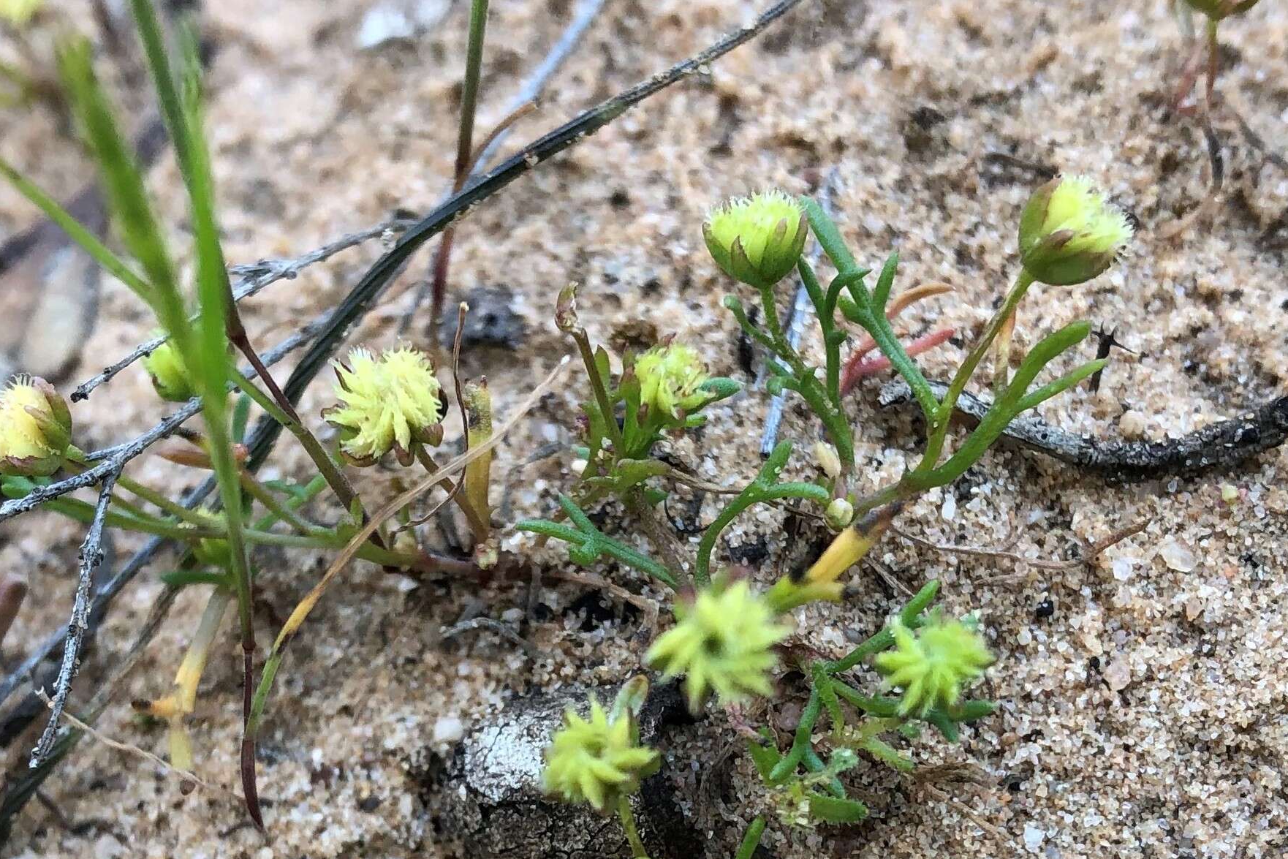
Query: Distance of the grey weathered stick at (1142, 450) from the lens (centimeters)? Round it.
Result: 11
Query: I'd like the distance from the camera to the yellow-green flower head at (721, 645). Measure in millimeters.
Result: 80
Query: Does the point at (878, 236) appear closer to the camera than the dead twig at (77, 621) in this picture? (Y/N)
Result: N.
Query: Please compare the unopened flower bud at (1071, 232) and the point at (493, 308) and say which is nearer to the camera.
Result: unopened flower bud at (1071, 232)
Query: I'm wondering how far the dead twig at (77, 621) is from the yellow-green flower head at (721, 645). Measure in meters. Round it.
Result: 0.04
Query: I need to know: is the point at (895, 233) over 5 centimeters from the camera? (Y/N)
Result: Y.
